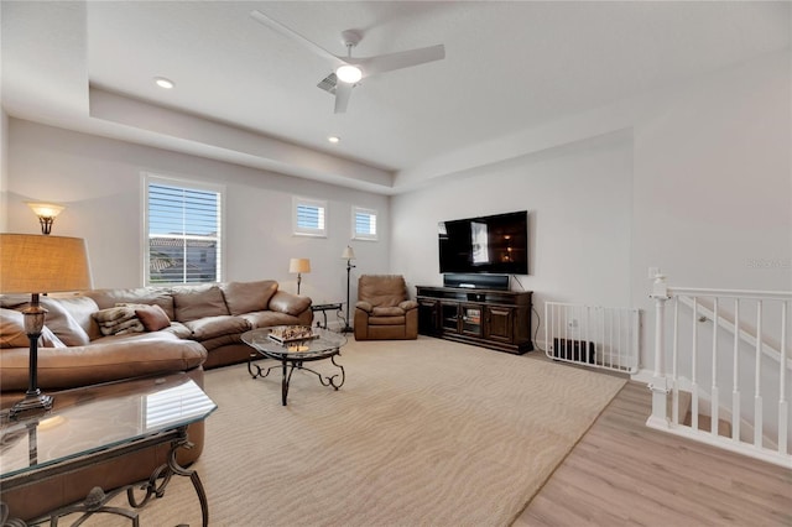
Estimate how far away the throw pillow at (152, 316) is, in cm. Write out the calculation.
Edges: (136, 315), (168, 316)
Actual span ≈ 33.3 cm
Span in pixels = √((168 − 136)² + (316 − 315)²) = 32 px
Focal length ≈ 320 px
Distance from the camera = focal length × actual span ÷ span in pixels = 320 × 33.3 ÷ 32 = 333.0 cm
